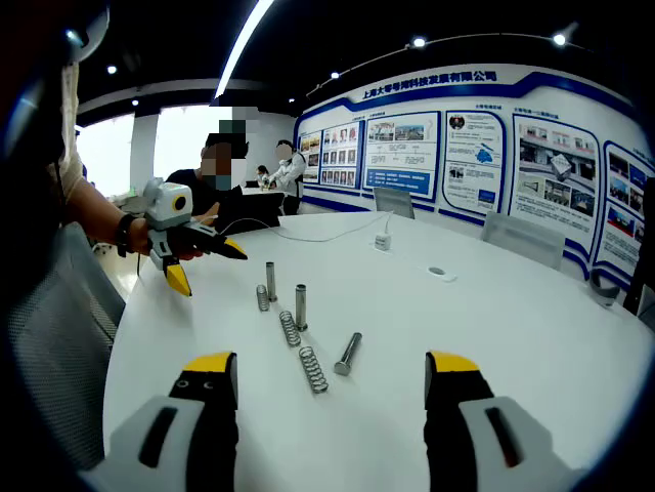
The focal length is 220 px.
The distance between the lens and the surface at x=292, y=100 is 3.692 meters.
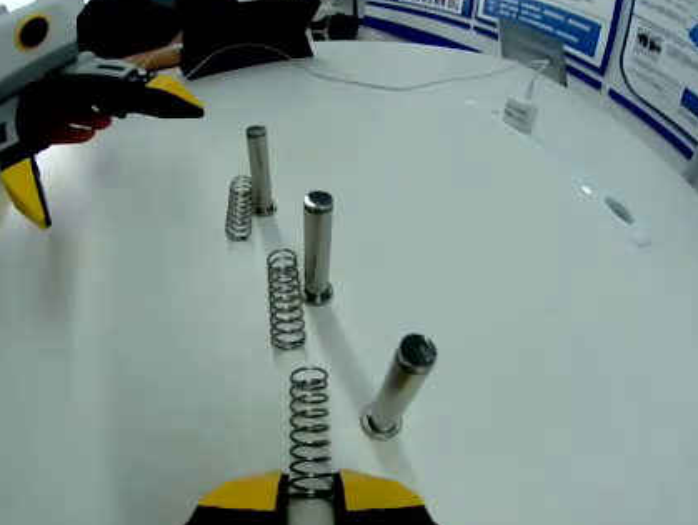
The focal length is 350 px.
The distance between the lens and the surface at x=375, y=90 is 0.421 meters.
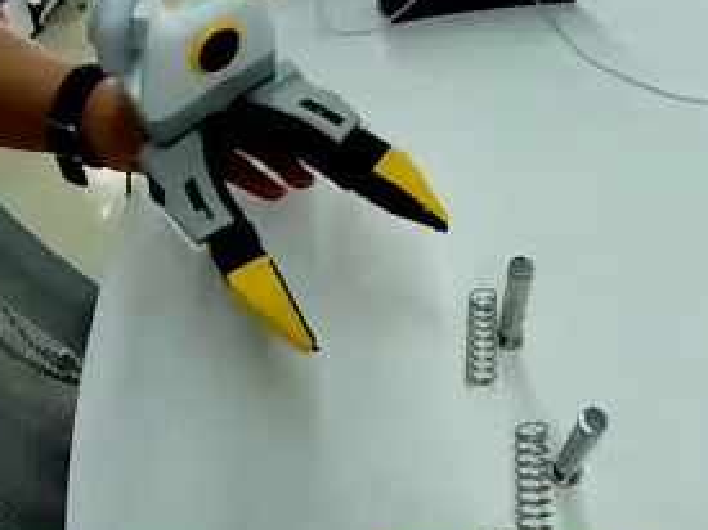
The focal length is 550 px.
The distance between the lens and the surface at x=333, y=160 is 0.275 meters.
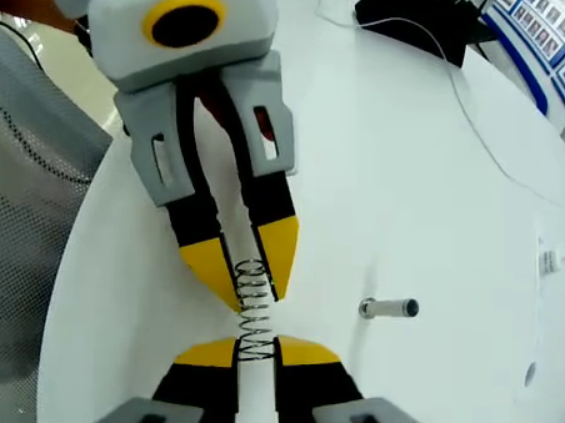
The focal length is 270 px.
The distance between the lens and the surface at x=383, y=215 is 0.221 meters.
